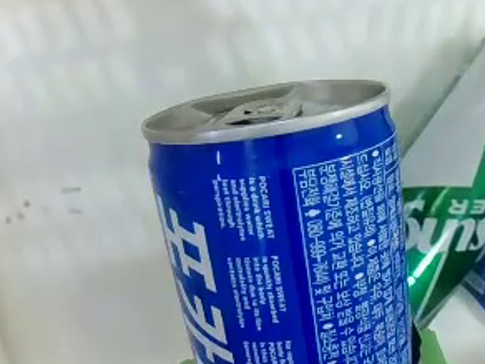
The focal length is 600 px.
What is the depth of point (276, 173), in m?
0.101
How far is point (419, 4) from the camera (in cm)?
24.2
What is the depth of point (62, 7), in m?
0.219
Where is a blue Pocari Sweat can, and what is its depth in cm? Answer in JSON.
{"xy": [276, 180], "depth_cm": 10.1}
